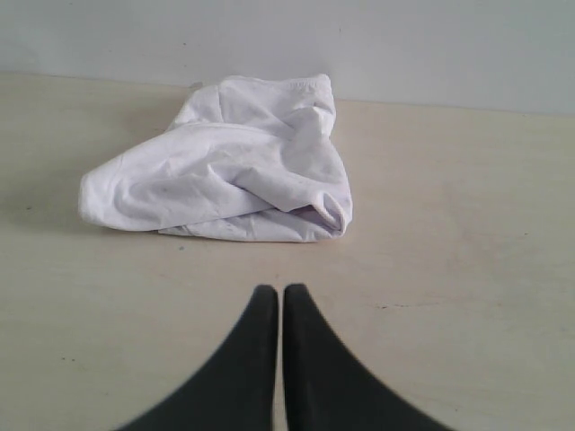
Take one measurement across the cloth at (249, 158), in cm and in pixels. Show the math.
Real size ≈ 22.6 cm
Endpoints: (108, 162), (339, 157)
Apparent size = √((339 − 108)² + (162 − 157)²) = 231 px
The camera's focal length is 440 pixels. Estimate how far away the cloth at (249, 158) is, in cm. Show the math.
Depth = focal length × real size ÷ apparent size = 440 × 22.6 ÷ 231 = 43.0 cm
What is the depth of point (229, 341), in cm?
8.6
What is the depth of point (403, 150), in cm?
54.2
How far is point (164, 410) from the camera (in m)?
0.06
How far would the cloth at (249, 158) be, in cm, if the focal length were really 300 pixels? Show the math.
Depth = focal length × real size ÷ apparent size = 300 × 22.6 ÷ 231 = 29.4 cm
